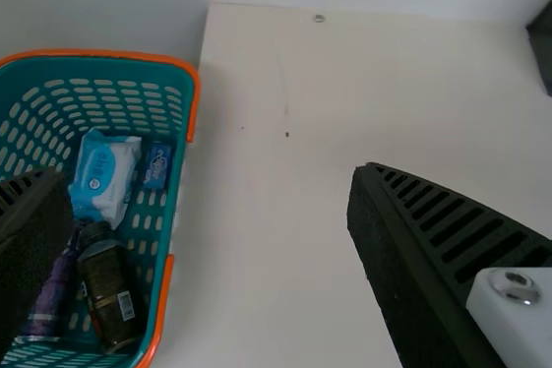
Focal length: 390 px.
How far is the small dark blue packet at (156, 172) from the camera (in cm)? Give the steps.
Physical size ≈ 7.5 cm
Edge pixels: (152, 189), (163, 144)
Apparent size = √((163 - 152)² + (189 - 144)²) = 46 px
Distance = focal length × physical size / apparent size = 390 × 7.5 / 46 = 63.6 cm
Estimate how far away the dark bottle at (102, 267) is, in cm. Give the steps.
Physical size ≈ 16.2 cm
Edge pixels: (88, 226), (128, 343)
Apparent size = √((128 - 88)² + (343 - 226)²) = 124 px
Distance = focal length × physical size / apparent size = 390 × 16.2 / 124 = 51.0 cm
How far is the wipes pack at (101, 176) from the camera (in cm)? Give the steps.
Physical size ≈ 8.4 cm
Edge pixels: (75, 169), (130, 184)
Apparent size = √((130 - 75)² + (184 - 169)²) = 57 px
Distance = focal length × physical size / apparent size = 390 × 8.4 / 57 = 57.5 cm
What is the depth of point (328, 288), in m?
0.410
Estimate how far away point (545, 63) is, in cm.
52.8
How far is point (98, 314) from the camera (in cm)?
46.5
